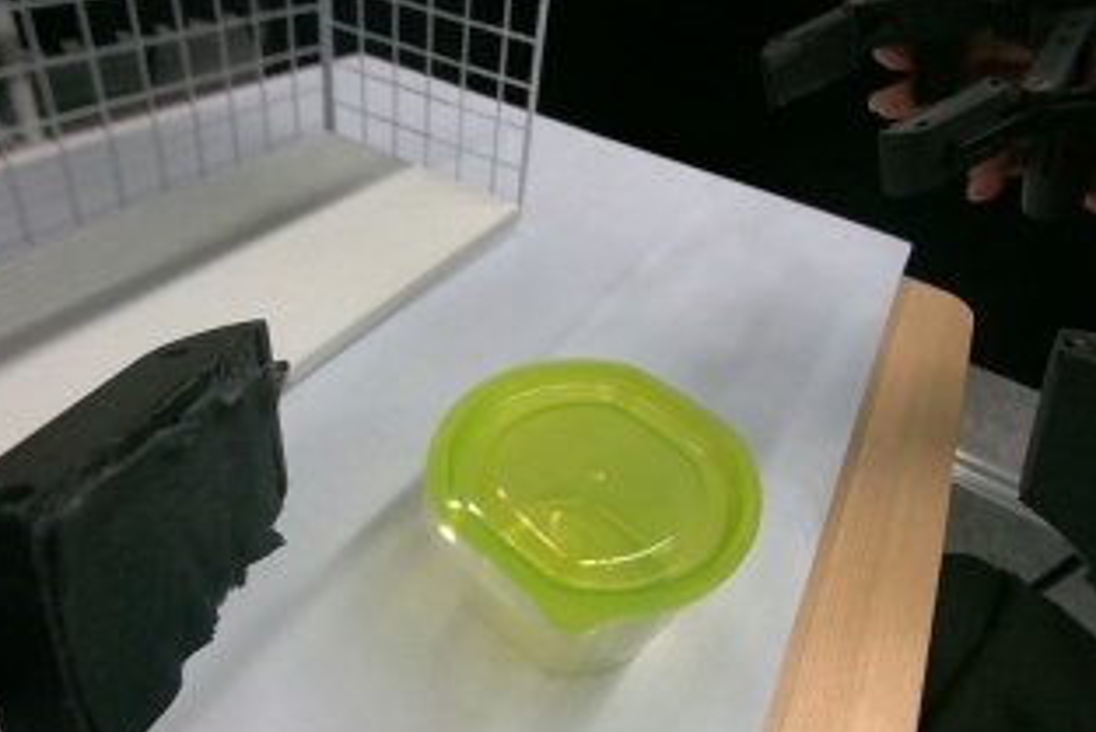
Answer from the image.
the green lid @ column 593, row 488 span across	99 mm
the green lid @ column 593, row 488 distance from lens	251 mm
